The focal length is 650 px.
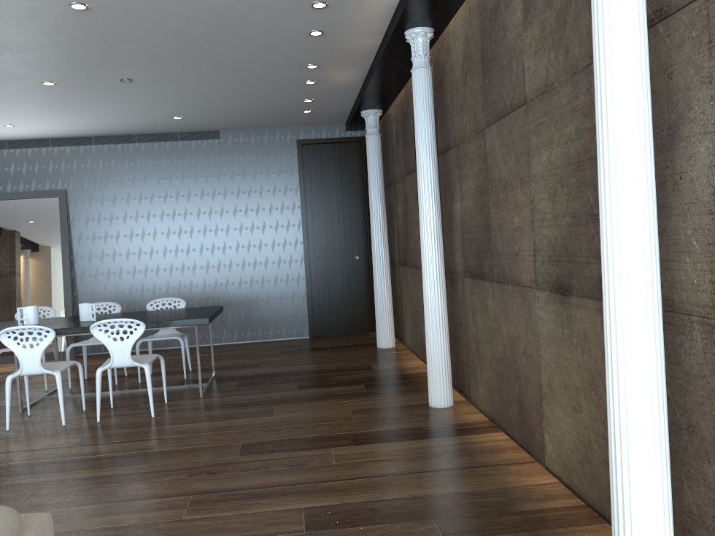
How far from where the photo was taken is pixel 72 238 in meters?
8.85

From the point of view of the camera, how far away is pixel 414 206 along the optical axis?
6.76m

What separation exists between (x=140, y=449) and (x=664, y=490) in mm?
3431

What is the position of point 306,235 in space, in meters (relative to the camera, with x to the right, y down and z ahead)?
(-0.73, -0.46, 9.15)

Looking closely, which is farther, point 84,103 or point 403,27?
point 84,103

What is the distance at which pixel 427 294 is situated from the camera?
4.99 metres

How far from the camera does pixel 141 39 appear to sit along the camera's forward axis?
5031 mm

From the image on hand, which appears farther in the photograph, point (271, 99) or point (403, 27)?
point (271, 99)

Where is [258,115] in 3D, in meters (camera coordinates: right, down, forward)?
(-1.25, -1.93, 8.20)

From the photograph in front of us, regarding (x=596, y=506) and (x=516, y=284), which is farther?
(x=516, y=284)

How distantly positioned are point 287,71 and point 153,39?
4.96 ft

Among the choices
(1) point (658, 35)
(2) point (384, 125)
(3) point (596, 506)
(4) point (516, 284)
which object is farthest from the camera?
(2) point (384, 125)

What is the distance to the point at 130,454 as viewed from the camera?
429cm

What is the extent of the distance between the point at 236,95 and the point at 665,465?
606 cm

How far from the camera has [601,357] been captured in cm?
282

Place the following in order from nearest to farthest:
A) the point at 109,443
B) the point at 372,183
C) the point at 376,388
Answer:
the point at 109,443 < the point at 376,388 < the point at 372,183

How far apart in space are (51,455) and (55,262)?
196 inches

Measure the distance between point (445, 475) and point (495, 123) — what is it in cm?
212

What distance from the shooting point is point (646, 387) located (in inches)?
80.0

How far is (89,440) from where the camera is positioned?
470 centimetres

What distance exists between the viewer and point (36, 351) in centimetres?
512

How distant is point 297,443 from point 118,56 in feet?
11.6

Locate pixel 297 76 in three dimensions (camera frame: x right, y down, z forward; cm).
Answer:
(-60, -190, 645)
